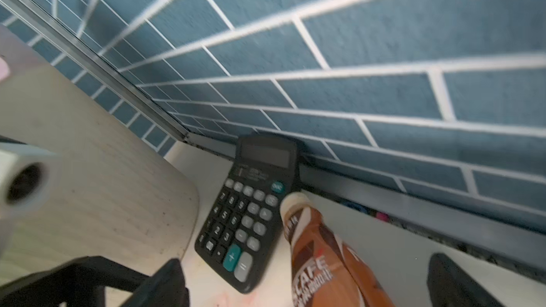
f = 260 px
Prompt: From the camera's view, which side of the brown bottle located at 344,306 should I push, right or left, to slide it toward the calculator?
A: left B: right
Response: B: right

Prompt: If the brown bottle located at 344,306 were exchanged with the calculator, would the brown bottle located at 344,306 have to travel rightward in the camera's view?
A: yes B: no
Response: B: no

